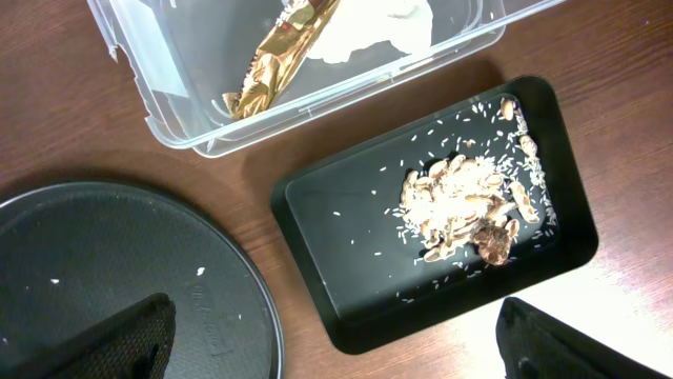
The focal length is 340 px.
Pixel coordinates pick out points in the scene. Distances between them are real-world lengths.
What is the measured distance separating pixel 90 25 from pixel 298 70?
0.206 metres

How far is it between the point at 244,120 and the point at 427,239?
21.7 cm

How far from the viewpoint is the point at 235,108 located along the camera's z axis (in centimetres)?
32.4

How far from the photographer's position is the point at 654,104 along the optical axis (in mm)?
336

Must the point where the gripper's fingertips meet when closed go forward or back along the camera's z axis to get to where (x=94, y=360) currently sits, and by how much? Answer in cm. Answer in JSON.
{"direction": "back", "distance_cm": 3.0}

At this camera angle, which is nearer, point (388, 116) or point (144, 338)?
point (144, 338)

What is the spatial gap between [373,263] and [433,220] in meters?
0.075

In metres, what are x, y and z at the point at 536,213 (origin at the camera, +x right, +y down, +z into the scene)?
(0.208, 0.025, 0.347)

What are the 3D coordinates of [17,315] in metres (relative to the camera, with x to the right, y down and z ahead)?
(-0.331, 0.133, 0.355)

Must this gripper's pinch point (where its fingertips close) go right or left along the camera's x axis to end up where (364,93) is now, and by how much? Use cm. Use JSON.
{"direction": "right", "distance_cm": 3.0}

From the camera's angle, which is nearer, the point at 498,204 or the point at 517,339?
the point at 517,339

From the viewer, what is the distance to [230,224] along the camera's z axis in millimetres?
348

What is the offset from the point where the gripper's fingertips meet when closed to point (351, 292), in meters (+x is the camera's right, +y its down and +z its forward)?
(0.019, 0.074, 0.262)

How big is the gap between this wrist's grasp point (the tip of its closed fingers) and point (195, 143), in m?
0.187

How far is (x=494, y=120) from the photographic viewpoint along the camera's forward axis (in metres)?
0.335

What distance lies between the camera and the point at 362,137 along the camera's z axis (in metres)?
0.338

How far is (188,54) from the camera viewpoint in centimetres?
32.2

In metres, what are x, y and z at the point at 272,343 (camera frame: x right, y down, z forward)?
(-0.064, 0.164, 0.359)

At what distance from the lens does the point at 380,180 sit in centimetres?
34.2

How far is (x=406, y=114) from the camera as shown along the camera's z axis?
1.102 ft

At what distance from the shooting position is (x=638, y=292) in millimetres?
361

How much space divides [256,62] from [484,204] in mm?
254

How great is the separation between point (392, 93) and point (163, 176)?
0.797ft

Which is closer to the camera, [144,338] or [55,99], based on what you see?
[144,338]

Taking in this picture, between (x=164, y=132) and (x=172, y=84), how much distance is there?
70mm
